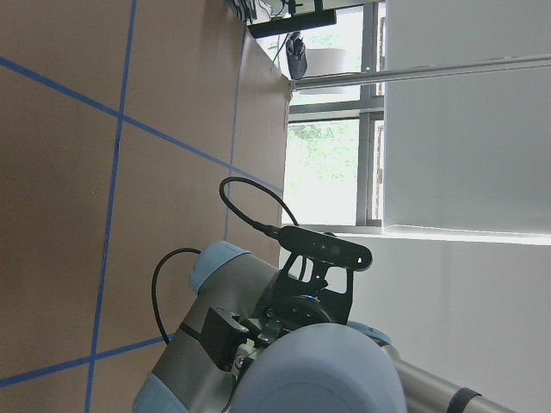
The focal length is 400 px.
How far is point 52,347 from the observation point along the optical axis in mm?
564

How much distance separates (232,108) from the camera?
1.04 meters

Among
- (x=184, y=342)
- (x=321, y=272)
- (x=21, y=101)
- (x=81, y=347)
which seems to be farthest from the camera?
(x=81, y=347)

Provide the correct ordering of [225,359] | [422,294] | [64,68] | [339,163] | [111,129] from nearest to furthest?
1. [225,359]
2. [64,68]
3. [111,129]
4. [422,294]
5. [339,163]

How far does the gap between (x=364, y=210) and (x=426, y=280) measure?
23.58 inches

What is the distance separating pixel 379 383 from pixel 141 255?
61.0 cm

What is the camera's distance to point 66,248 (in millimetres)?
583

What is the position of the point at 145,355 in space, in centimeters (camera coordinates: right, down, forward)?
(-24.3, 27.7, 75.0)

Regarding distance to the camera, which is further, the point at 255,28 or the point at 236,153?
the point at 255,28

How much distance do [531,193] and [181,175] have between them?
1.89 m

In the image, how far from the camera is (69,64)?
22.79 inches

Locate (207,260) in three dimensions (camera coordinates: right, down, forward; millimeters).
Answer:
(-82, 62, 478)

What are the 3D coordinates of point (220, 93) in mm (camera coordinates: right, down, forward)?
(-135, -284, 987)

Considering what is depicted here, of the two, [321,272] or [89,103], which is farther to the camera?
[89,103]

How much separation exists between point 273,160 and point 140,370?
0.77m

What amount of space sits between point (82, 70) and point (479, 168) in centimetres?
203.5

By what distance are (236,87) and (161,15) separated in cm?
32.0

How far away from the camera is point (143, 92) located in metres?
0.73

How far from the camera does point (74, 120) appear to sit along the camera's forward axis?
589 millimetres

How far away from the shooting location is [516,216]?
2032 mm

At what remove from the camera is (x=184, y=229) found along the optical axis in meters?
0.86

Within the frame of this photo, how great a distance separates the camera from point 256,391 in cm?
20.3

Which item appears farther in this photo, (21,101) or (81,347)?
(81,347)
